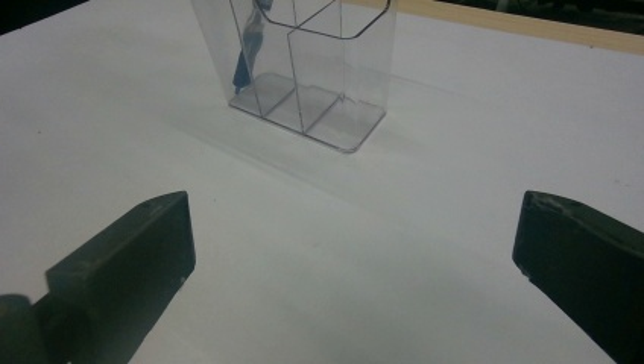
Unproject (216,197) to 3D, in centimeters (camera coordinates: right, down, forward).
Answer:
(-7.0, 1.1, 22.2)

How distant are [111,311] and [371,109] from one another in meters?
0.202

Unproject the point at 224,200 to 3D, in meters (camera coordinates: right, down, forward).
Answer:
(-0.065, 0.013, 0.220)

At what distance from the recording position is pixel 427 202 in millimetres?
207

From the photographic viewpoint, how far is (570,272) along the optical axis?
7.2cm

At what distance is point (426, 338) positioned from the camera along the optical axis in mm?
157

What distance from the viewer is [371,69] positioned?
0.206 meters

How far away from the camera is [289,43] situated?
0.641ft

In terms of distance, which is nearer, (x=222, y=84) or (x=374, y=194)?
(x=374, y=194)

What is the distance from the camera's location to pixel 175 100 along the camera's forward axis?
0.977 ft

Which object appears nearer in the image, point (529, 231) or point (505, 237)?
point (529, 231)

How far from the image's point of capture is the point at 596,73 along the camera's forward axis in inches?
10.93

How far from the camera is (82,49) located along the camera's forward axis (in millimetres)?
378

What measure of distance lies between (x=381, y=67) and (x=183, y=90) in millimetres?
193

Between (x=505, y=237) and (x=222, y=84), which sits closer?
(x=505, y=237)

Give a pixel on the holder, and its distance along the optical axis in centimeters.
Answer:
[319,69], 19.6 centimeters

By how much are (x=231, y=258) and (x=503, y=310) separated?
0.146 m

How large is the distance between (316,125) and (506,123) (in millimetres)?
143
